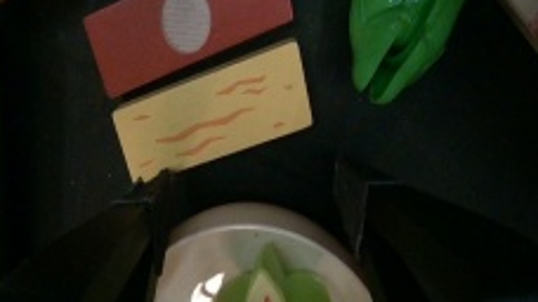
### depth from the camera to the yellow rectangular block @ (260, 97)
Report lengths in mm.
143 mm.

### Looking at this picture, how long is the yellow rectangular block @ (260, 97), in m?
0.076 m.

